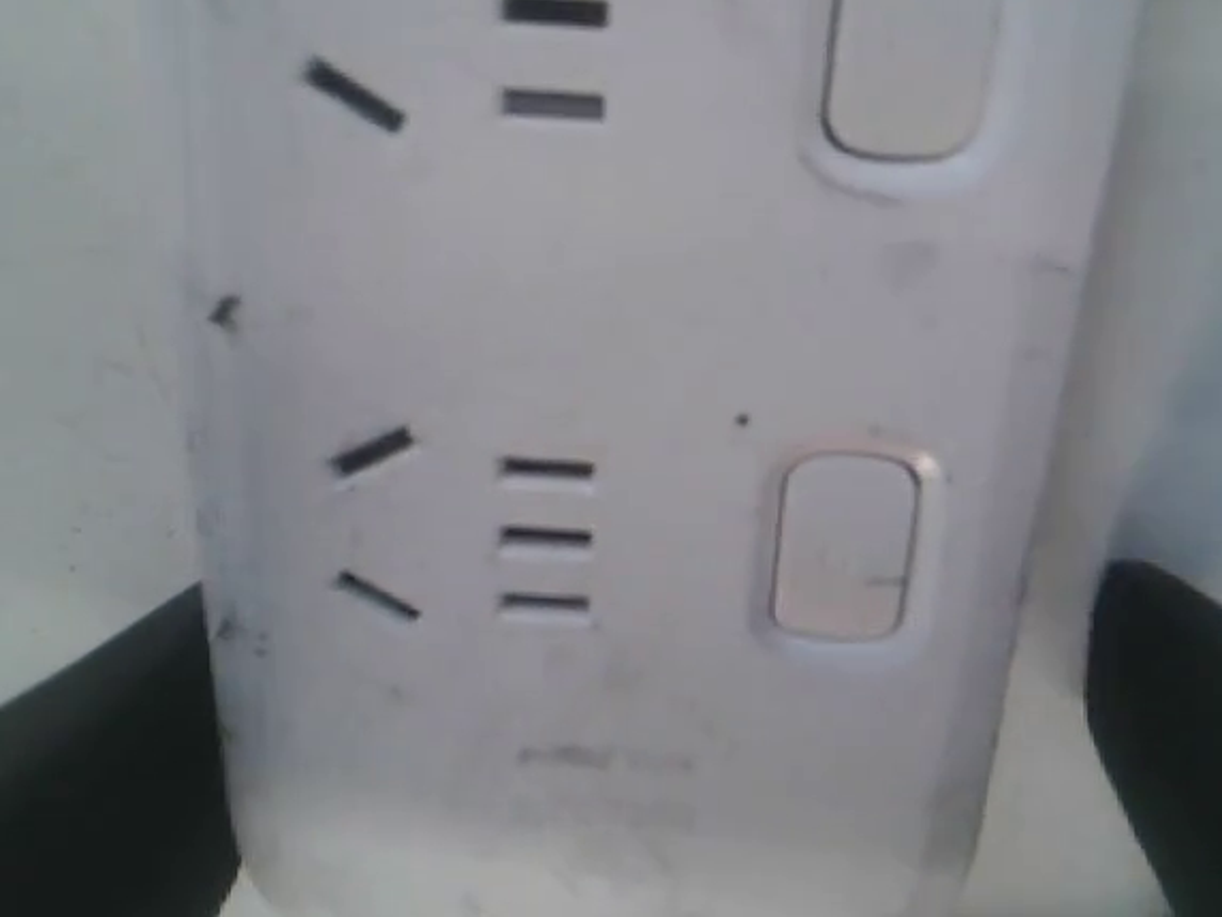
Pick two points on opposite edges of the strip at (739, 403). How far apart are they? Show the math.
Physical size ≈ 6.8 cm
Edge pixels: (186, 403), (1056, 403)
Size in the image = 1056 - 186 = 870 px
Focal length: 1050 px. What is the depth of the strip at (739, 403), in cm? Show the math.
Distance = focal length · physical size / size in the image = 1050 · 6.8 / 870 = 8.2 cm
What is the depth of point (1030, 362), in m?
0.079
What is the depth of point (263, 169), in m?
0.076
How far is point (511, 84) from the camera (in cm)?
7.3
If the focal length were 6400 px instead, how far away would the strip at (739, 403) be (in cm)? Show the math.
Distance = focal length · physical size / size in the image = 6400 · 6.8 / 870 = 50.0 cm
